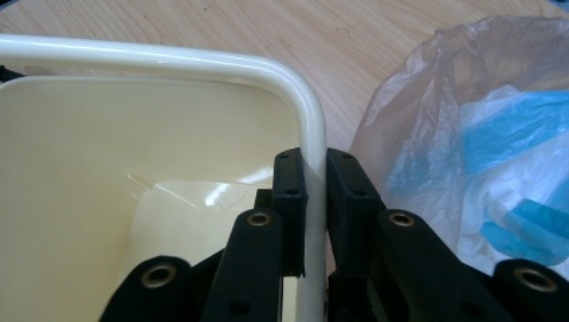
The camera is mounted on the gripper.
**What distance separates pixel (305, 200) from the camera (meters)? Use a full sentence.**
Relative to the camera, pixel (305, 200) sits at a depth of 0.077 meters.

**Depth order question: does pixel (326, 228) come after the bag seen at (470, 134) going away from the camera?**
No.

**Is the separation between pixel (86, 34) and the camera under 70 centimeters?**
Yes.

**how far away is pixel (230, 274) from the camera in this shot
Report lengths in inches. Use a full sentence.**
Pixel (230, 274) is at a depth of 2.1 inches.

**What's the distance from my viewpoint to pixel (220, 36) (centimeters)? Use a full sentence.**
Looking through the camera, pixel (220, 36) is about 32.2 centimeters away.

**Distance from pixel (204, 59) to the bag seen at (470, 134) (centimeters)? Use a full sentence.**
The segment joining the bag seen at (470, 134) and pixel (204, 59) has a length of 13.0 centimeters.

